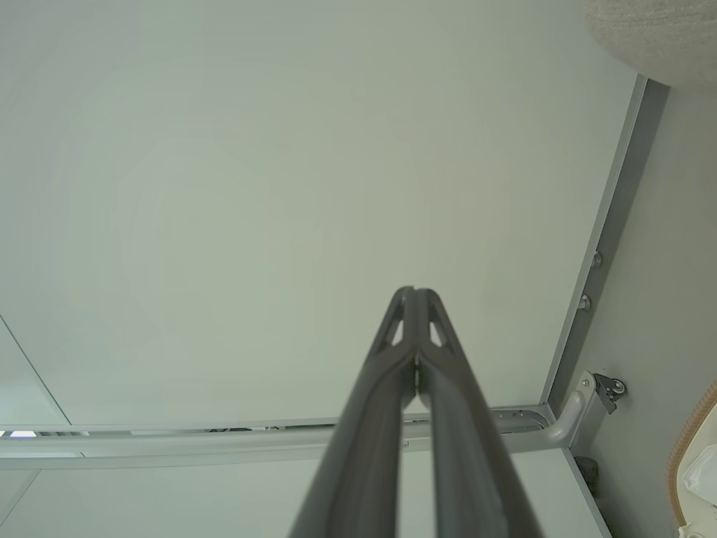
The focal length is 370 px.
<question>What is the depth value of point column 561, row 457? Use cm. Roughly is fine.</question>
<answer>73</answer>
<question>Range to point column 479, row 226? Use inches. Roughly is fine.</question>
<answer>25</answer>
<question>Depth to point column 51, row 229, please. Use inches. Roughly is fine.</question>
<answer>26</answer>
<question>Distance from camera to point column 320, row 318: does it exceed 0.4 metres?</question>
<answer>Yes.</answer>
